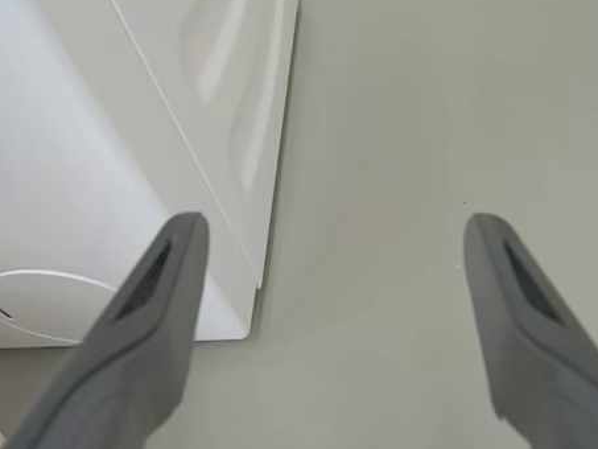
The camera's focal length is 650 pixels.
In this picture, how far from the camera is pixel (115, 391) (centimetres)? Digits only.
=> 7.7
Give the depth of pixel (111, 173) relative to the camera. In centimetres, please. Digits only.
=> 31.4
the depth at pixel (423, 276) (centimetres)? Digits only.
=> 49.0
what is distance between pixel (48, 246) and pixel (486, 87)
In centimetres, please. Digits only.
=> 40.6
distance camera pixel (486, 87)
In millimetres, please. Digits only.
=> 590
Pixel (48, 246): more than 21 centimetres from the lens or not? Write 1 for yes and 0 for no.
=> 1
